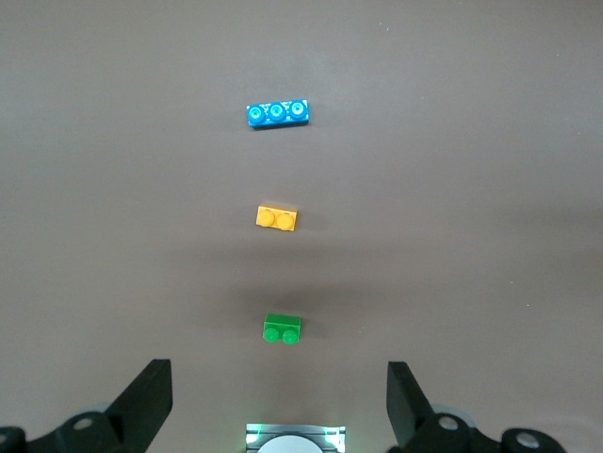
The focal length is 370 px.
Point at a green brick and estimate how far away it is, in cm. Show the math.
Pixel: (284, 327)
Endpoints: (264, 327), (300, 330)
Apparent span = sqrt((300 - 264)^2 + (330 - 327)^2) = 36 px
Physical span: about 6.2 cm
Depth = focal length * physical span / apparent span = 370 * 6.2 / 36 = 63.7 cm
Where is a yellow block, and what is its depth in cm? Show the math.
Pixel: (277, 217)
Endpoints: (258, 214), (295, 221)
Apparent span = sqrt((295 - 258)^2 + (221 - 214)^2) = 38 px
Physical span: about 6.1 cm
Depth = focal length * physical span / apparent span = 370 * 6.1 / 38 = 59.4 cm
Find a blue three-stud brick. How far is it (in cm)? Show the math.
Pixel: (285, 112)
Endpoints: (247, 117), (308, 110)
Apparent span = sqrt((308 - 247)^2 + (117 - 110)^2) = 61 px
Physical span: about 9.3 cm
Depth = focal length * physical span / apparent span = 370 * 9.3 / 61 = 56.4 cm
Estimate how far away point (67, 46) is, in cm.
57.4
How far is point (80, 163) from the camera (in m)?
0.61
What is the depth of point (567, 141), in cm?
59.8
